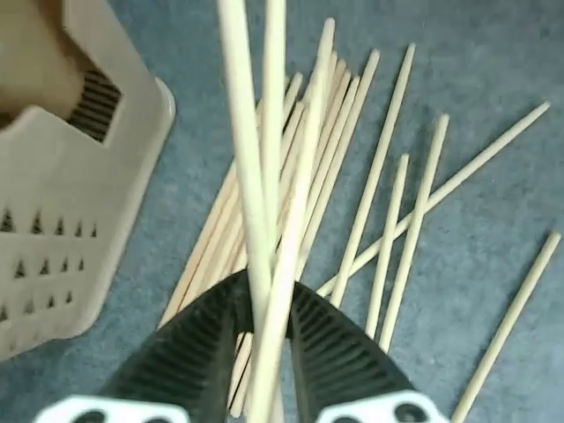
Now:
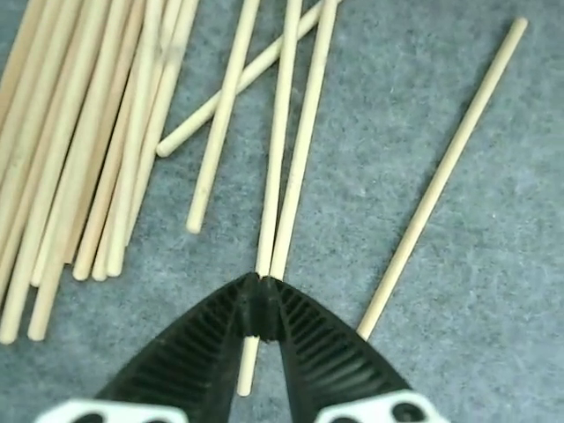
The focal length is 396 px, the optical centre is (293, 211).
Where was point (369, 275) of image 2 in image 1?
out of view
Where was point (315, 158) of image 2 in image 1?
[397, 331]
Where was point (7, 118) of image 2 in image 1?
[178, 288]
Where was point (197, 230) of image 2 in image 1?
hidden
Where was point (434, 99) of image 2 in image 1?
[489, 288]
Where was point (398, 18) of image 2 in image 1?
[463, 227]
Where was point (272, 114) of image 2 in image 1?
[367, 293]
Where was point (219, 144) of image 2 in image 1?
hidden
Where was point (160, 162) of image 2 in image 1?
hidden
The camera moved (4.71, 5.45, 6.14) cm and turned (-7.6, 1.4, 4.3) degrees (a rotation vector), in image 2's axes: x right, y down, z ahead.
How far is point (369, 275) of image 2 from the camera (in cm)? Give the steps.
Same point in image 1: out of view, so can't triangulate
Estimated depth ≈ 17.3 cm
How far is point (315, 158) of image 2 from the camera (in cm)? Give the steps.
Same point in image 1: (397, 331)
Lens distortion: small
Corrected for the turn = (397, 331) rotated by (7.6, -1.4, -4.3) degrees = (390, 268)
Disparity in y = 268 - 158 = 110 px
Pixels from centre = 268 - 211 = 57 px
Depth = (focal length * move down - pixels from centre * move ahead) / disparity = (396 * 5.45 - 57 * 6.14) / 110 = (2158.2 - 349.98) / 110 = 1808.22 / 110 = 16.4 cm
